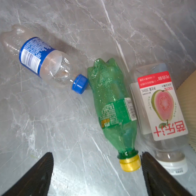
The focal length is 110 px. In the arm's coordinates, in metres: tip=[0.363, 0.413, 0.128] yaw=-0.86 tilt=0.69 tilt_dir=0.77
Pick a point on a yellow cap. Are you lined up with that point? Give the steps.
Yellow cap: at (130, 163)
Going straight down, the gripper lands at: (98, 138)
Error right in the picture ≈ 0.046 m
Error up in the picture ≈ -0.025 m
Picture right, in the arm's axes = (cos(yaw), sin(yaw)) = (cos(-0.86), sin(-0.86)) = (0.652, -0.758)
Picture up, in the arm's axes = (-sin(yaw), cos(yaw)) = (0.758, 0.652)
Move = error right * picture right + error up * picture up = 0.046 * (0.652, -0.758) + (-0.025) * (0.758, 0.652) = (0.011, -0.051) m
New position = tip + move = (0.363, 0.413) + (0.011, -0.051) = (0.374, 0.362) m
Distance to move = sqrt(0.011^2 + (-0.051)^2) = 0.052 m
Lined up (within 0.02 m)? 0.052 >= 0.02, so no
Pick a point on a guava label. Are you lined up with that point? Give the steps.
Guava label: at (163, 108)
Going straight down, the gripper lands at: (98, 138)
Error right in the picture ≈ 0.097 m
Error up in the picture ≈ 0.046 m
Picture right, in the arm's axes = (cos(yaw), sin(yaw)) = (cos(-0.86), sin(-0.86)) = (0.652, -0.758)
Picture up, in the arm's axes = (-sin(yaw), cos(yaw)) = (0.758, 0.652)
Move = error right * picture right + error up * picture up = 0.097 * (0.652, -0.758) + 0.046 * (0.758, 0.652) = (0.098, -0.044) m
New position = tip + move = (0.363, 0.413) + (0.098, -0.044) = (0.461, 0.369) m
Distance to move = sqrt(0.098^2 + (-0.044)^2) = 0.107 m
Lined up (within 0.02 m)? 0.107 >= 0.02, so no
